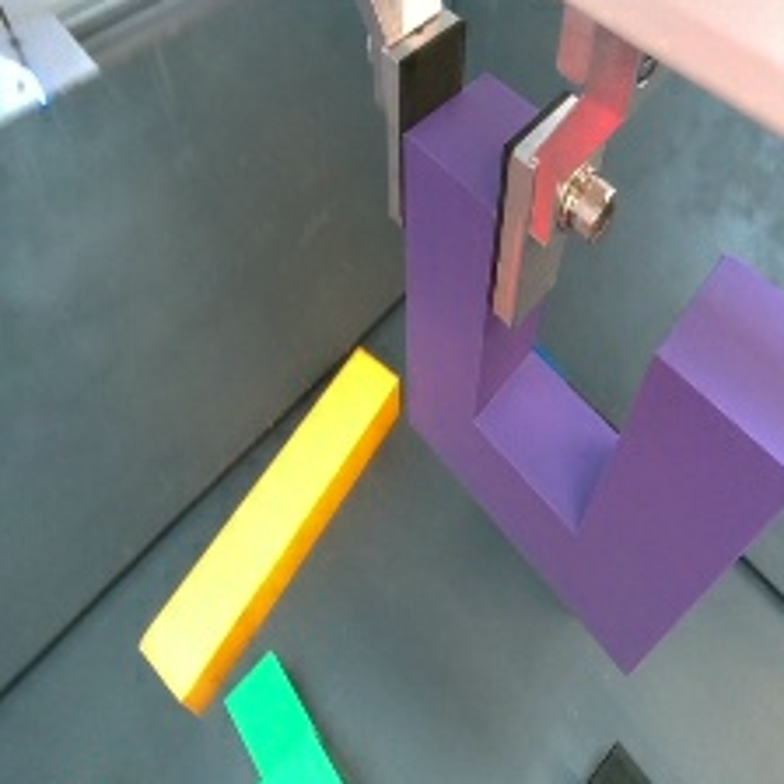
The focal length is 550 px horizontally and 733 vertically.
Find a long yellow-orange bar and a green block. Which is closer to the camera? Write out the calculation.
Long yellow-orange bar: at (208, 624), depth ≈ 31.5 cm
Green block: at (278, 733), depth ≈ 28.5 cm
Depths: 28.5 < 31.5
Closer: green block
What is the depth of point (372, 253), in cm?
45.0
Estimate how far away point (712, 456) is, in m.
0.115
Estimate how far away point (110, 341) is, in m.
0.345
